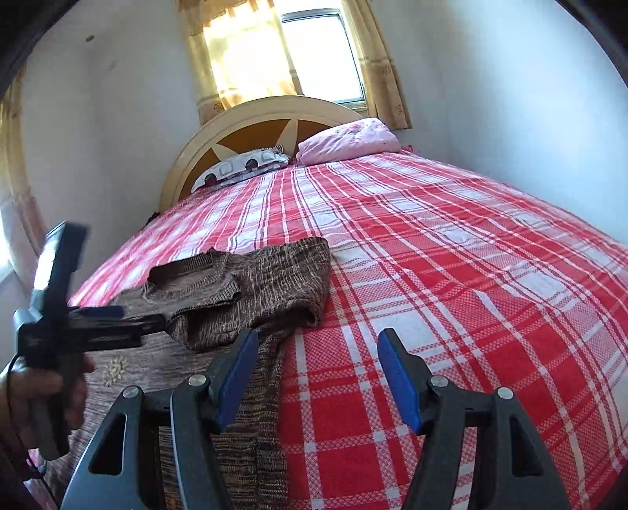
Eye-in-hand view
### Based on this photo, what's the distance between the red plaid bedspread at pixel column 451, row 275 and the headboard at pixel column 259, row 118?
1732 mm.

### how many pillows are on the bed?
two pillows

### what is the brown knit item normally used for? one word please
wearing

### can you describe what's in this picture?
a gripper with blue-tipped fingers is held in front of a bed with a red and white plaid cover, with a brown knit garment lying on it and a curtained window behind.

